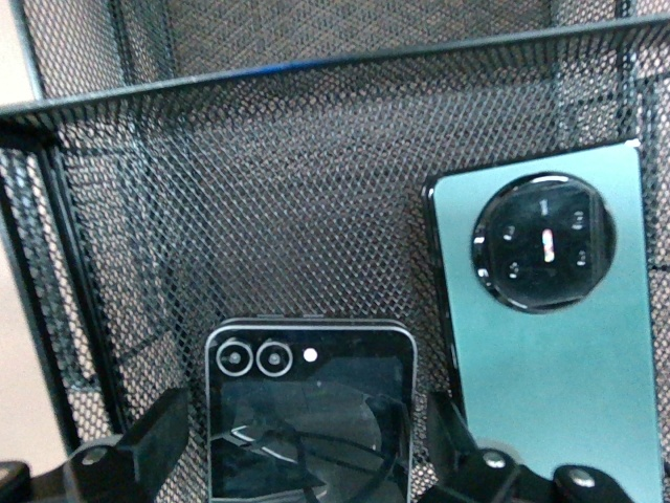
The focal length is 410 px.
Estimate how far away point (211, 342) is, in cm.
14.1
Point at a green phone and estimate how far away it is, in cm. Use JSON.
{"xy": [538, 238], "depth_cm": 13.3}
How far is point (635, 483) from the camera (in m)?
0.147
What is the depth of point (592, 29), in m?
0.105
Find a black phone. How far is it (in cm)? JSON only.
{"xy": [310, 395], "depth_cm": 14.5}
